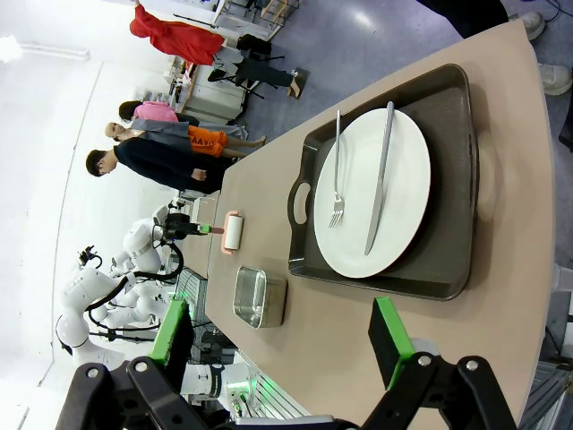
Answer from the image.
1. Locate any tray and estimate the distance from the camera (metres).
column 448, row 268, 0.3 m
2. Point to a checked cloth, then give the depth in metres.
not in view
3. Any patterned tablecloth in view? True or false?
false
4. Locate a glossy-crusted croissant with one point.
no glossy-crusted croissant in this image
